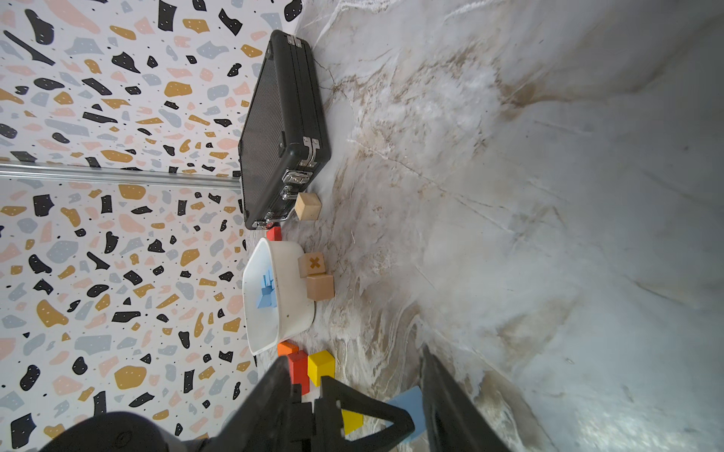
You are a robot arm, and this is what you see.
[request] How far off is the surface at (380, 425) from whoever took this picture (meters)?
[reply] 0.28 meters.
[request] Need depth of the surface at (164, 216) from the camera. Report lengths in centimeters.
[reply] 82 centimeters.
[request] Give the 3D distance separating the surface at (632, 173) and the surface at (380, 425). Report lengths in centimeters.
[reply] 30 centimeters.
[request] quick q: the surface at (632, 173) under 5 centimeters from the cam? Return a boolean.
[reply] False
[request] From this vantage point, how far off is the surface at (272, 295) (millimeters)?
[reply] 518 millimeters.
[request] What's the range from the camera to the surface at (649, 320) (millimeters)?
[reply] 120 millimeters.
